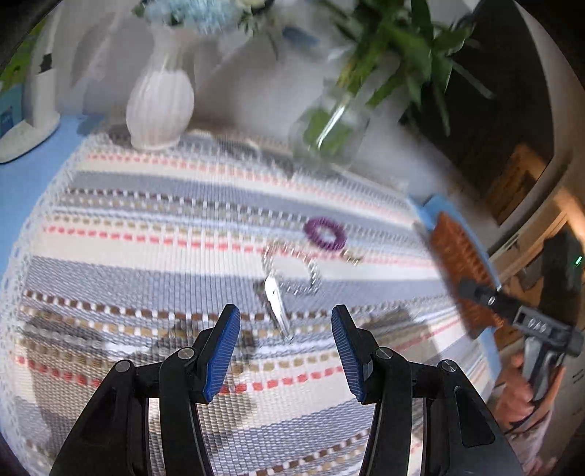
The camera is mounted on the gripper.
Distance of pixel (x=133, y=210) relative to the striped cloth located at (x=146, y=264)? 6.5 cm
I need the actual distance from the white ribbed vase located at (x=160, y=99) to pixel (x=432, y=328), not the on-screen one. 46.8 cm
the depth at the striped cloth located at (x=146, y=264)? 16.1 cm
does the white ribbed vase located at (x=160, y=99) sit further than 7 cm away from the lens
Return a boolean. True
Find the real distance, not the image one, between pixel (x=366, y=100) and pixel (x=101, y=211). 40.0 cm
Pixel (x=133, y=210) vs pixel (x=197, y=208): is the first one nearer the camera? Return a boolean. True
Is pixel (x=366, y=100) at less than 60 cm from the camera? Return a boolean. True
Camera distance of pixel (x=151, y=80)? 16.4 cm
